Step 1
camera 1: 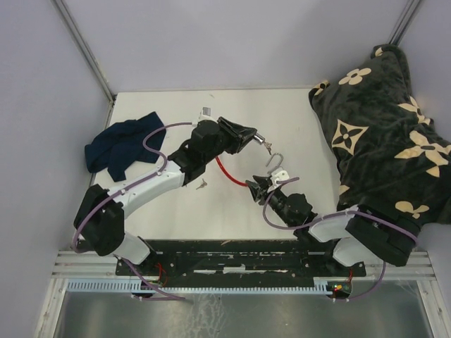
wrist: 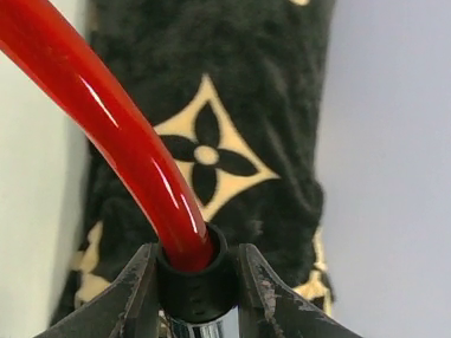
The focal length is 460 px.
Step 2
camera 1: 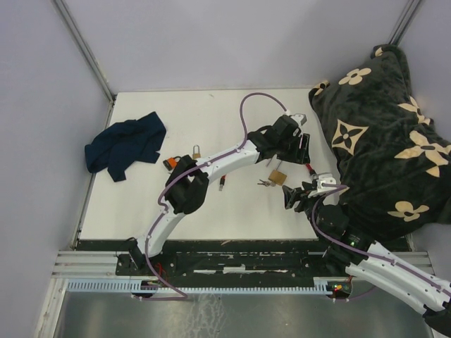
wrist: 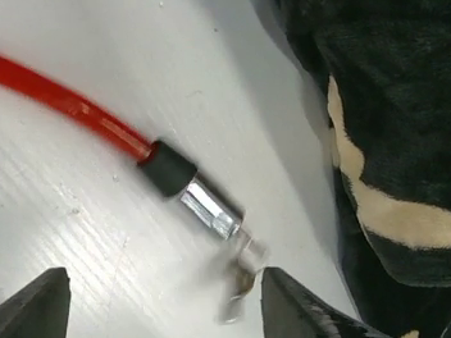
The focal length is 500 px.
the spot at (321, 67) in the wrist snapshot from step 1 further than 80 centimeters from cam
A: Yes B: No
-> B
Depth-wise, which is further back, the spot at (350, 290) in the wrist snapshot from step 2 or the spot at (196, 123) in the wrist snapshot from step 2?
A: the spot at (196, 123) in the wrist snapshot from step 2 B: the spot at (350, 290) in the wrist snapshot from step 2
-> B
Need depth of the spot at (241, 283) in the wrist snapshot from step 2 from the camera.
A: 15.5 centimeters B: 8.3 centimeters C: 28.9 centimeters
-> C
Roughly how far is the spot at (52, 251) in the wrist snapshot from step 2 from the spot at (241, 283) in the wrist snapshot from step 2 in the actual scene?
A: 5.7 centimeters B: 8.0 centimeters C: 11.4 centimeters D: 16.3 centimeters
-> C
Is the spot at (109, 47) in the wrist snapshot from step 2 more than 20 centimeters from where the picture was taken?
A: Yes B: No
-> A
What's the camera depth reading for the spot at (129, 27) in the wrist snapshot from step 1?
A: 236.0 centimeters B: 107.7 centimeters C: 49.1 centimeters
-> C
